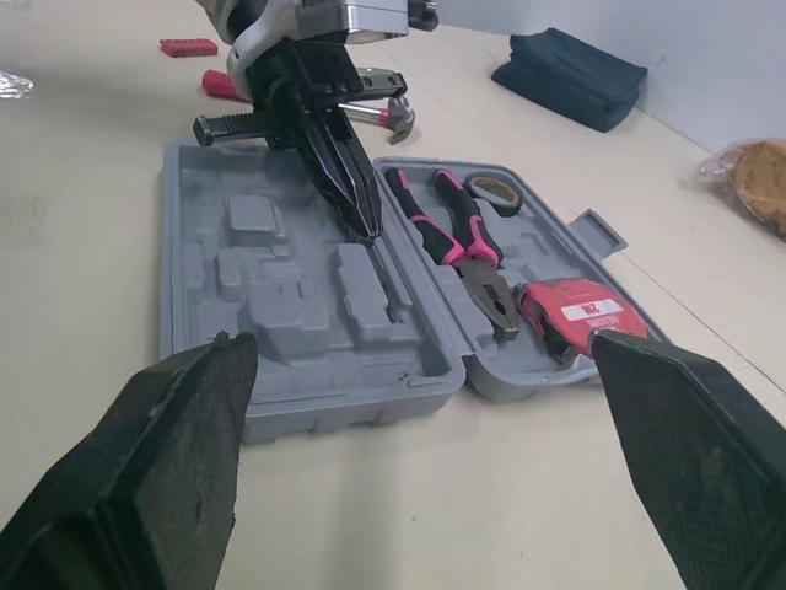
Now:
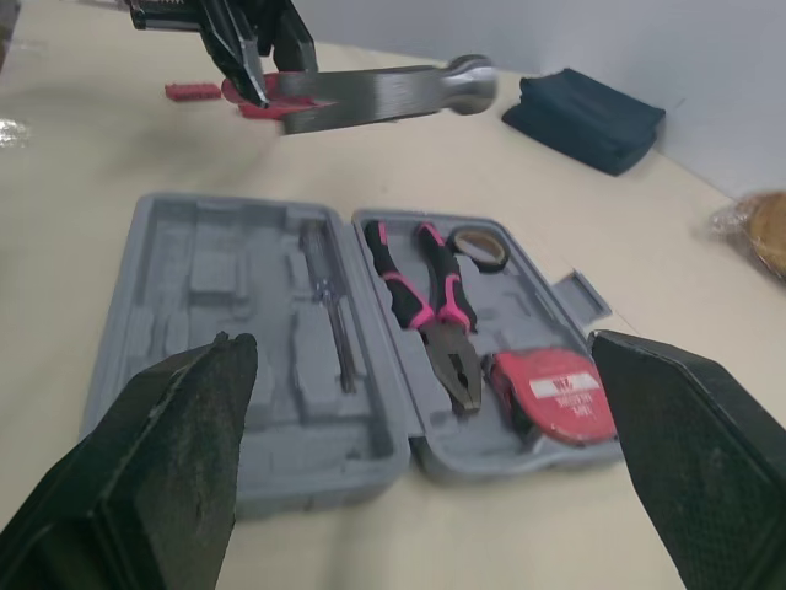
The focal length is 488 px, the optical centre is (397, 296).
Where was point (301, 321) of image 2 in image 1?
[342, 258]
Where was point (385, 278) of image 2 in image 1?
[412, 220]
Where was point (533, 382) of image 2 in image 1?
[564, 308]
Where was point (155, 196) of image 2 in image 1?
[179, 144]
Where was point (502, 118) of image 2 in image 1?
[492, 77]
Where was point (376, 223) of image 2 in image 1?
[395, 170]
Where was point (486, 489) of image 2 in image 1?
[532, 403]
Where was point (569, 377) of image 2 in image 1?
[595, 303]
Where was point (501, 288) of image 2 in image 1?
[519, 229]
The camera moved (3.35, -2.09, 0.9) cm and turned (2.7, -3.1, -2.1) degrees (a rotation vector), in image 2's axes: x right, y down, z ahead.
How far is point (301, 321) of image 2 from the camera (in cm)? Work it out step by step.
In image 1: (342, 258)
Lens distortion: small
With the camera's turn undone = (342, 258) rotated by (-2.7, 3.1, 2.1) degrees = (370, 280)
Parallax in x = 370 - 301 = 69 px
Pixels from centre = 370 - 397 = -27 px
Depth = (focal length · move right - pixels from centre · move ahead) / parallax = (488 · 3.35 - (-27) · 0.9) / 69 = (1634.8 - (-24.3)) / 69 = 1659.1 / 69 = 24.0 cm
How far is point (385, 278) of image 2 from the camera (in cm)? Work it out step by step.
In image 1: (412, 220)
Lens distortion: small
With the camera's turn undone = (412, 220) rotated by (-2.7, 3.1, 2.1) degrees = (441, 244)
Parallax in x = 441 - 385 = 56 px
Pixels from centre = 441 - 397 = 44 px
Depth = (focal length · move right - pixels from centre · move ahead) / parallax = (488 · 3.35 - 44 · 0.9) / 56 = (1634.8 - 39.6) / 56 = 1595.2 / 56 = 28.5 cm
